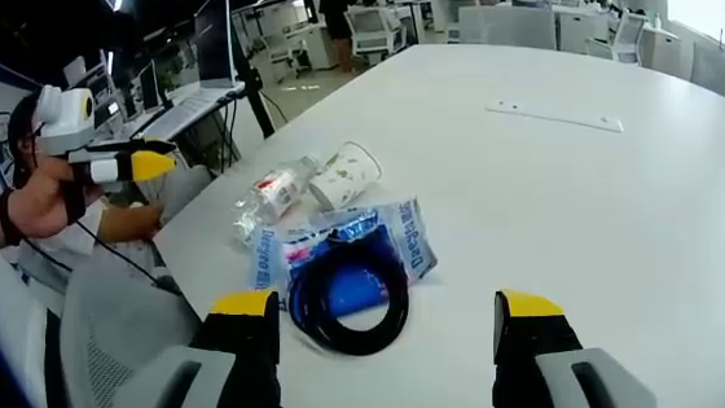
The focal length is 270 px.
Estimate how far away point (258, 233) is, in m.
0.32
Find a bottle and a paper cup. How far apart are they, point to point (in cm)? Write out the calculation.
Bottle: pixel (281, 187), depth: about 35.5 cm
Paper cup: pixel (354, 167), depth: about 34.5 cm
Gap across the image: about 10.4 cm
Depth gap = 35.5 - 34.5 = 1.0 cm
Total distance = sqrt(gap across the image^2 + depth gap^2) = sqrt(10.4^2 + 1.0^2) = 10.4 cm
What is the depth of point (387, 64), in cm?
91.4
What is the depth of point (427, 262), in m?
0.25
